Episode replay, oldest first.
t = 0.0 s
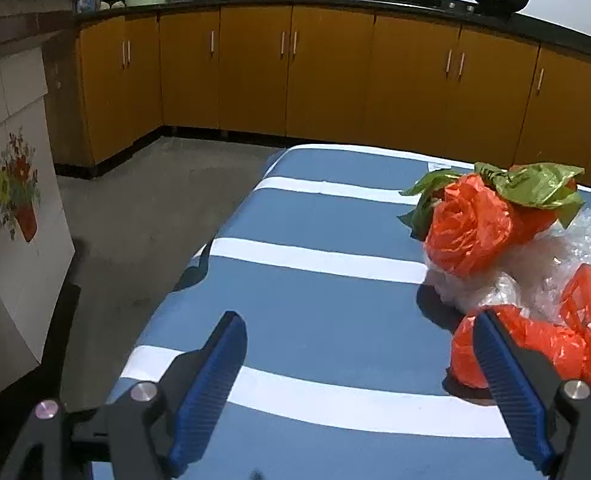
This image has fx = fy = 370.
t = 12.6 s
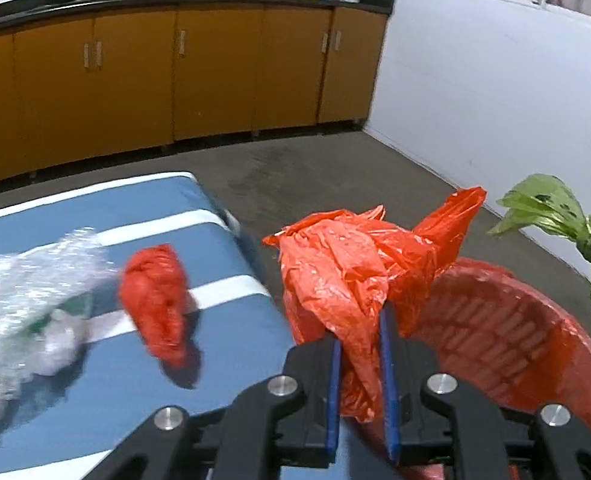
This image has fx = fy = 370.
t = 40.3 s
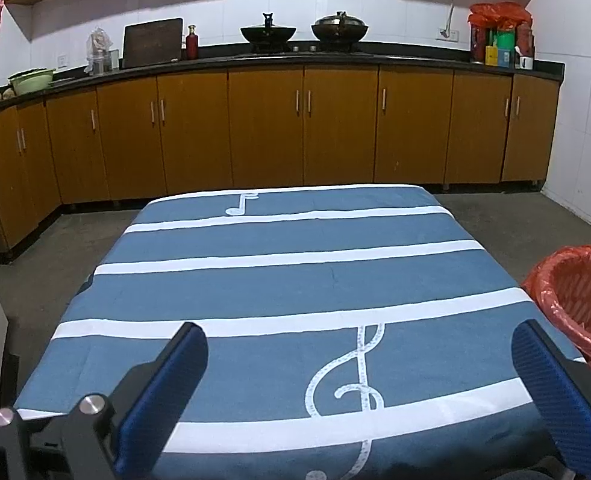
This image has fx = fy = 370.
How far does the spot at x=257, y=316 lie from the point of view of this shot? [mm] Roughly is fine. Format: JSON {"result_mm": 378}
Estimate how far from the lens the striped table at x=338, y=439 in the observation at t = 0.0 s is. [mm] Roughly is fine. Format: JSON {"result_mm": 175}
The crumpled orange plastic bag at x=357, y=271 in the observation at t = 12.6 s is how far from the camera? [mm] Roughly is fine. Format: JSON {"result_mm": 120}
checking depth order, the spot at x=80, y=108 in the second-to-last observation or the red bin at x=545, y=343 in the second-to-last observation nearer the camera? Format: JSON {"result": "red bin at x=545, y=343 in the second-to-last observation"}
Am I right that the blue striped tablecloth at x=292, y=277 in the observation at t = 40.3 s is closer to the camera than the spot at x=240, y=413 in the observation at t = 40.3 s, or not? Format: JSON {"result": false}
